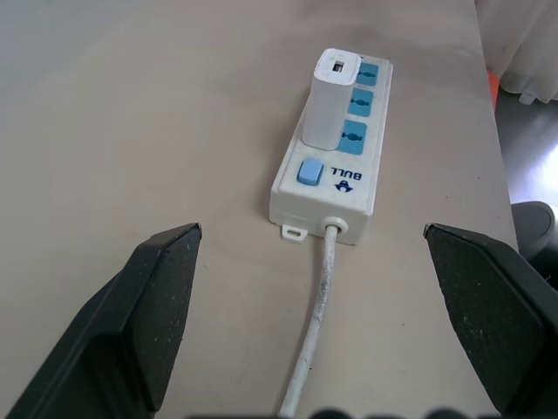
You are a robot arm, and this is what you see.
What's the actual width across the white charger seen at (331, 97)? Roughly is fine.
About 2 centimeters
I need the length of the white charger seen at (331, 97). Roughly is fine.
About 5 centimeters
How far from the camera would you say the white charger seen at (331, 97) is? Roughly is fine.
About 18 centimeters
